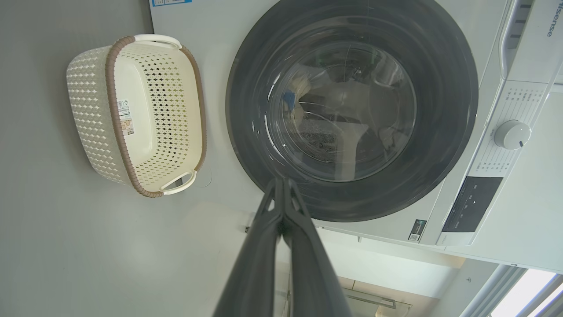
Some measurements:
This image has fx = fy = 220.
Q1. Which of the spot at (172, 294) or the spot at (199, 181) is the shorter distance from the camera? Tell me briefly.
A1. The closer one is the spot at (199, 181).

Q2. What is the direct line distance between the spot at (413, 186) and the door at (246, 132)? Tell me briefly.
A2. Roughly 36.6 centimeters.

Q3. In this picture, how far from the camera is the spot at (202, 189)? Tell me briefly.
A3. Looks like 61.4 centimeters.

Q4. Who's farther from the camera here, the spot at (413, 186) or the spot at (129, 272)? Tell me briefly.
A4. The spot at (129, 272) is deeper.

Q5. From the camera, how far is the door at (246, 132)? Tell me briefly.
A5. Depth: 48.3 centimeters.

Q6. How do the spot at (159, 222) and the spot at (189, 267) compare, which is closer to the camera? Tell me briefly.
A6. The spot at (159, 222) is closer to the camera.

